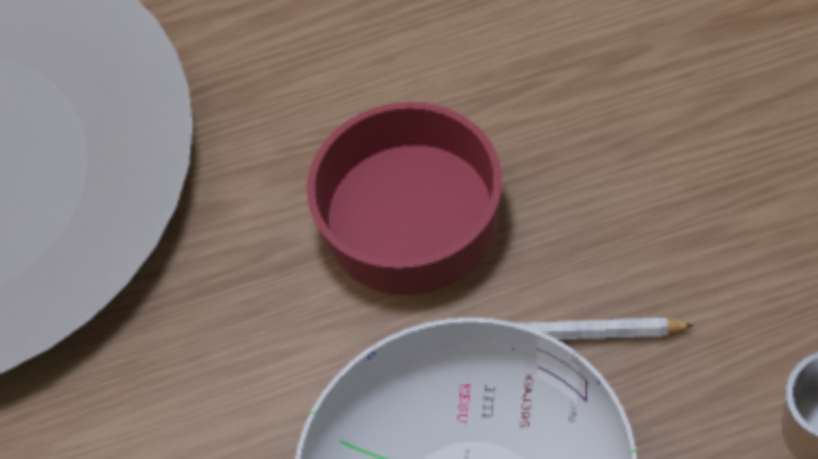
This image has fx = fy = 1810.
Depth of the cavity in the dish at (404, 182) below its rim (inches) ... 1
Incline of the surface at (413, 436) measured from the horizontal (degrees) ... 28
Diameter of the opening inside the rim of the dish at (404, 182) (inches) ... 3
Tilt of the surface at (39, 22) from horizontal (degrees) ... 22
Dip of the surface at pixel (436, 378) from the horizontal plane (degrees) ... 46
